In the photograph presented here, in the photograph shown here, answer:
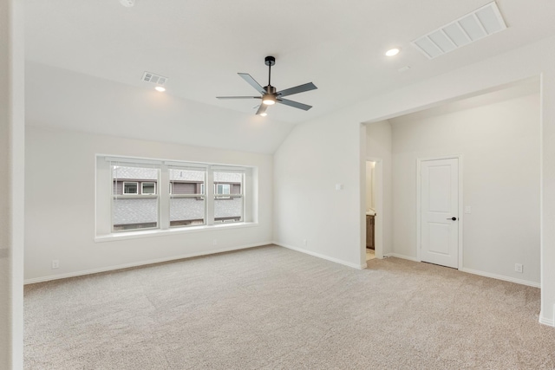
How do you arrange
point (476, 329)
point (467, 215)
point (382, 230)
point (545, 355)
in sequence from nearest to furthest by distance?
point (545, 355), point (476, 329), point (467, 215), point (382, 230)

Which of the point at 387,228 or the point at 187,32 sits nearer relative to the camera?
the point at 187,32

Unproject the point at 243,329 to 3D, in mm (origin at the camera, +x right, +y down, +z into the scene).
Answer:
(-364, 1540, 2625)

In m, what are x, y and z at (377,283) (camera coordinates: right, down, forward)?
(1.58, 1.56, 3.89)

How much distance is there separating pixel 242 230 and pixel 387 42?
4882 mm

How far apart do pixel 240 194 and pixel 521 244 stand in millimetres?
5607

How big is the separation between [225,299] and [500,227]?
455 centimetres

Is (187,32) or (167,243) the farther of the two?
(167,243)

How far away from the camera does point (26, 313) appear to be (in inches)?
116

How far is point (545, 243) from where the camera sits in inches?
106

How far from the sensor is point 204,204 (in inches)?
237

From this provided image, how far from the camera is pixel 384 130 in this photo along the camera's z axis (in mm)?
5500

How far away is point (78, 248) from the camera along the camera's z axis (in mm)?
4234

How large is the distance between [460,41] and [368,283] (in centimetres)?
340

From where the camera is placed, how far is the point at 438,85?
11.6ft

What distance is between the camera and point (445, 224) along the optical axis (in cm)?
476

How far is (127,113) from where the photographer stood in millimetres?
4238

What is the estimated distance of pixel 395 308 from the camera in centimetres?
310

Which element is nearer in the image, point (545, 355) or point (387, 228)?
point (545, 355)

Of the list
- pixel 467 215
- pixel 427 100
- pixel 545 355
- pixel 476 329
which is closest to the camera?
pixel 545 355

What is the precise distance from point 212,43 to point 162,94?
6.16 feet

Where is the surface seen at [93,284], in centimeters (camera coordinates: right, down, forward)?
(-286, 155, 383)

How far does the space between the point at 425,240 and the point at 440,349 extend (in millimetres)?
3167
